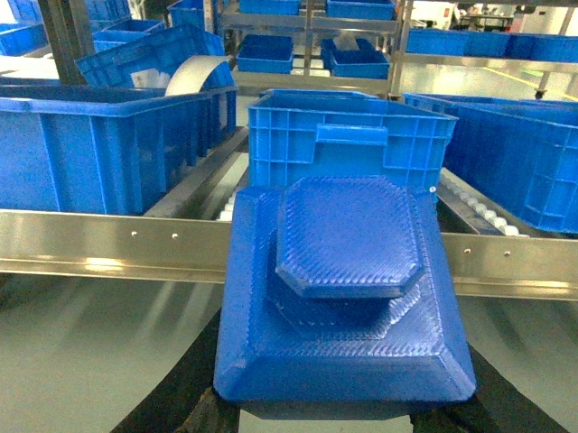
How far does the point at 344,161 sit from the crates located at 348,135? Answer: 4.6 cm.
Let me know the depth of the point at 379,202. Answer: 6.9 cm.
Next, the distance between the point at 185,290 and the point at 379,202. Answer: 97.7 cm.
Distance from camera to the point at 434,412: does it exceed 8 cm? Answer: No.
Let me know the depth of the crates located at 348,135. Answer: 52.4 cm.
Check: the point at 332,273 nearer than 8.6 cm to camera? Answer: Yes.
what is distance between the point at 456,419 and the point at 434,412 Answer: 0.4 cm.
